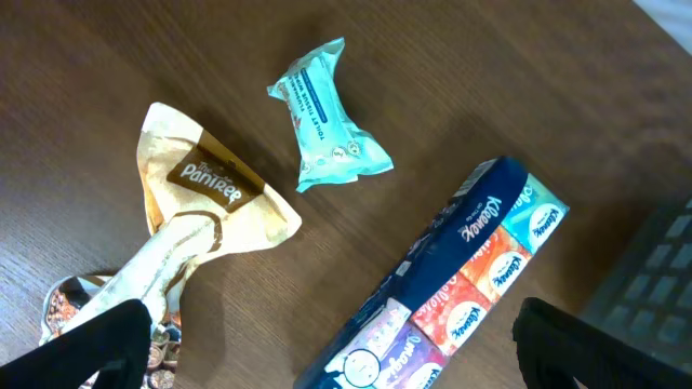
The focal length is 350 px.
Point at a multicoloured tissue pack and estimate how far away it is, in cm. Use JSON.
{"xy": [390, 350], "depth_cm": 25.9}
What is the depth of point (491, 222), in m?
0.285
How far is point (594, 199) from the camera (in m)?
0.365
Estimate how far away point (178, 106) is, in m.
0.316
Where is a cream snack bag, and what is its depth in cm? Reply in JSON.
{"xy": [220, 215], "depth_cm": 27.1}
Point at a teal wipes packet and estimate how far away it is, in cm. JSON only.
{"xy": [342, 155], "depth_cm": 28.4}
